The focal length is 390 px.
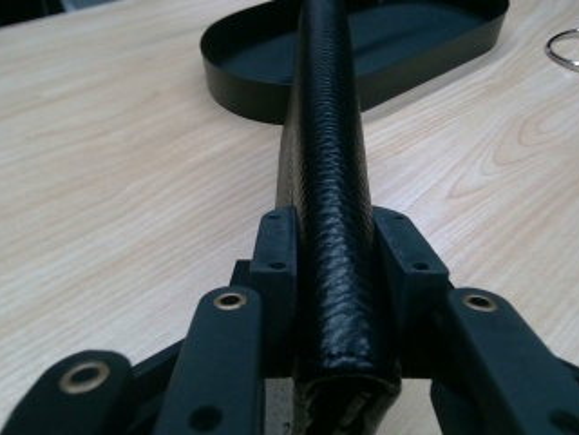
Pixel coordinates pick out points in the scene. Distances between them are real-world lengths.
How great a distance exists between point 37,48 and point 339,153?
39.3cm

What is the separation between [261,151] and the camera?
0.255 metres

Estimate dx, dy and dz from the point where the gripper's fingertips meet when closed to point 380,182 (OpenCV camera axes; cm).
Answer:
(4.3, -2.8, 11.7)

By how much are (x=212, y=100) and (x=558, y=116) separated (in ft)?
0.818

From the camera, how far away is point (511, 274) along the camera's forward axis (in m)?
0.184

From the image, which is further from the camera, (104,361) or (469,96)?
(469,96)

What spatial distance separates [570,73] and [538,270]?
0.725ft

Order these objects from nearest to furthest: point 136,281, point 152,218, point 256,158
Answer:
point 136,281 → point 152,218 → point 256,158

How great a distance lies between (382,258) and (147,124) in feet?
0.783

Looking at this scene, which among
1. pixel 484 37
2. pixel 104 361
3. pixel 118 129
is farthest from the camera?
pixel 484 37

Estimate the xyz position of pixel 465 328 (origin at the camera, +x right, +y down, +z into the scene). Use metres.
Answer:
(0.029, 0.018, 0.064)

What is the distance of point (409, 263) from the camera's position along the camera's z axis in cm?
7.9

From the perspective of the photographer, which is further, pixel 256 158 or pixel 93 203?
pixel 256 158

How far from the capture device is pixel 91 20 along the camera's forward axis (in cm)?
42.4

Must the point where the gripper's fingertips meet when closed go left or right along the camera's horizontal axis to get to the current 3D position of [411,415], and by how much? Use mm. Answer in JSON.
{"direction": "right", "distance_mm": 34}

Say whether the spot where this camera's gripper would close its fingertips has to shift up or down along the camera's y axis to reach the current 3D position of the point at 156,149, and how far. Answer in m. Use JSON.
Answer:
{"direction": "up", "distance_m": 0.052}

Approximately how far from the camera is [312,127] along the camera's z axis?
13.3 cm

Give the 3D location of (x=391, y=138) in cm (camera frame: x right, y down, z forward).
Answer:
(6.8, -5.2, 26.0)

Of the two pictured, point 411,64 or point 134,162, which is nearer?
point 134,162

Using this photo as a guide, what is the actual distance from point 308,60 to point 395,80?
131 millimetres

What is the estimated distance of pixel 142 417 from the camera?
6.2 centimetres

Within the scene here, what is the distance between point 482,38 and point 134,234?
0.313 meters

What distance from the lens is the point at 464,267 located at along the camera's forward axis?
18.8cm

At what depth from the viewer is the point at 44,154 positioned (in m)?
0.257

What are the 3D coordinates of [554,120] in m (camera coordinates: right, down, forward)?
(0.184, -0.067, 0.269)

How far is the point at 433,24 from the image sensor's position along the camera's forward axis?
38.6 centimetres

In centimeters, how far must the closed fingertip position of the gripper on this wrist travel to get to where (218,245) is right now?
10.0
